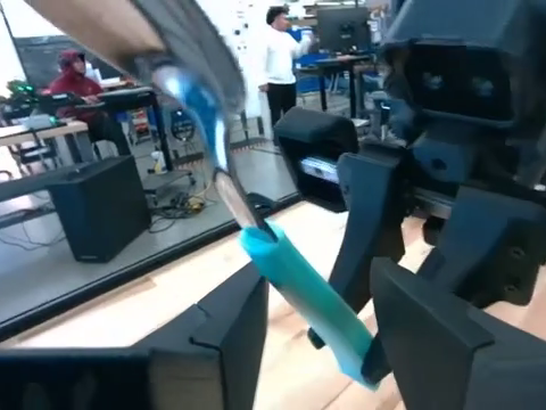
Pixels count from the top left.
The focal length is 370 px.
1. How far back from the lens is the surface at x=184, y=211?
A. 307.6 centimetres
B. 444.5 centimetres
A
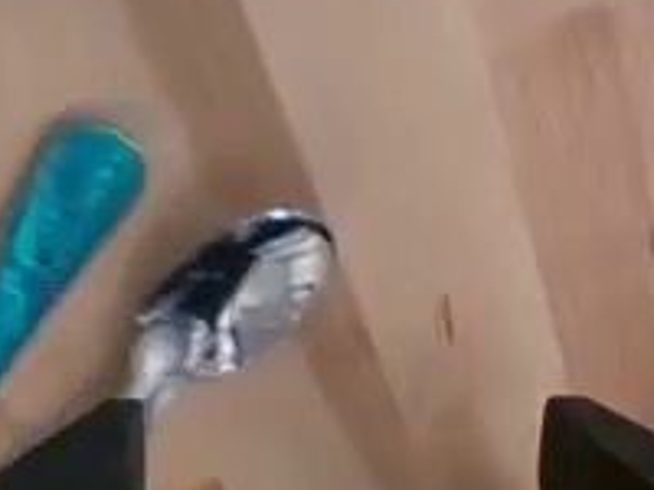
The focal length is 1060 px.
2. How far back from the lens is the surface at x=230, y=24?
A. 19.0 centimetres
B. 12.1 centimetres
A
